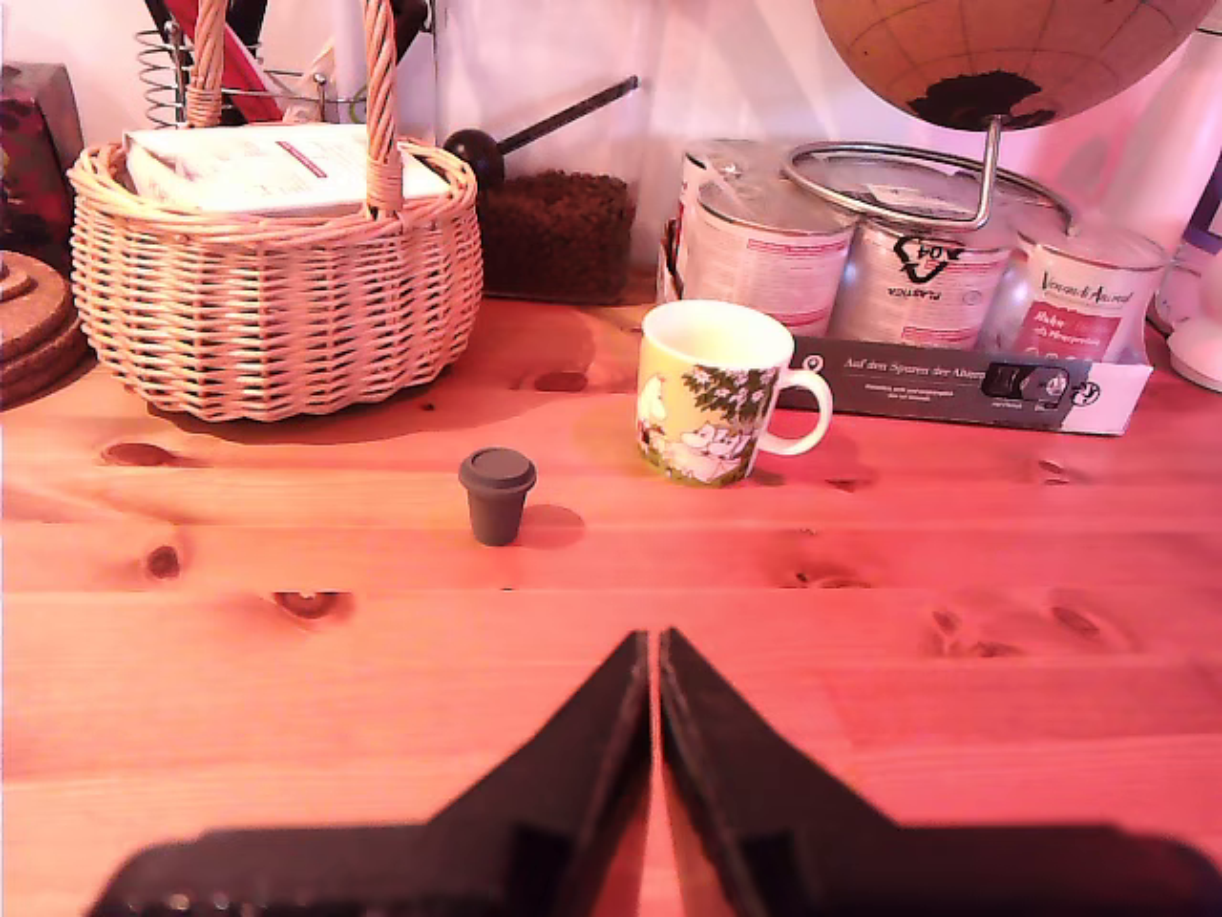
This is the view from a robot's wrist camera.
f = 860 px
Question: Seen from the camera, which direction should I sweep my arm to get from the small blackish capsule at 499,493 over to the short green-and-yellow printed mug: left or right?
1: left
2: right
Answer: 2

Question: Is the woven wicker basket at 277,287 neither right of the centre nor in the exact middle of the photo?
1: no
2: yes
Answer: 2

Question: Viewing this image upside down (turned, not mirrored), which side of the short green-and-yellow printed mug is the small blackish capsule at 499,493 on, left or right?
1: right
2: left
Answer: 1

